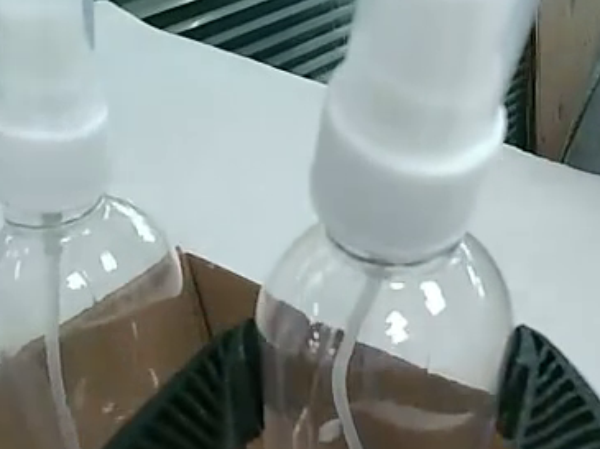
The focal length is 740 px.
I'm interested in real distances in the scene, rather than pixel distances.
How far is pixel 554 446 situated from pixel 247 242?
0.798ft

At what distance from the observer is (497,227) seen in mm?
325

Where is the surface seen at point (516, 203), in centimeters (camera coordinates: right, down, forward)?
(10.2, -1.0, 34.1)

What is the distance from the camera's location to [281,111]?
0.43 meters

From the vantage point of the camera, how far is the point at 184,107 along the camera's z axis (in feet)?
1.46

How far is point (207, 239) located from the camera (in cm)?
33.8

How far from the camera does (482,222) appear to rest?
0.33 meters

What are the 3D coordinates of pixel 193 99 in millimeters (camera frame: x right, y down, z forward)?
(-62, -73, 452)

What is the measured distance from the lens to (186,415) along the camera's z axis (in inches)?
4.22

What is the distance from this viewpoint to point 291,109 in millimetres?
437

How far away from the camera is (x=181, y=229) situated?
0.35 meters

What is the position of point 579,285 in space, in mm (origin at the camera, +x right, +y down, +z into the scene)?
(112, 24, 288)

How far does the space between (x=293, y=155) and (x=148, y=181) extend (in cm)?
7.3

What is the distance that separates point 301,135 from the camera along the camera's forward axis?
0.41 m
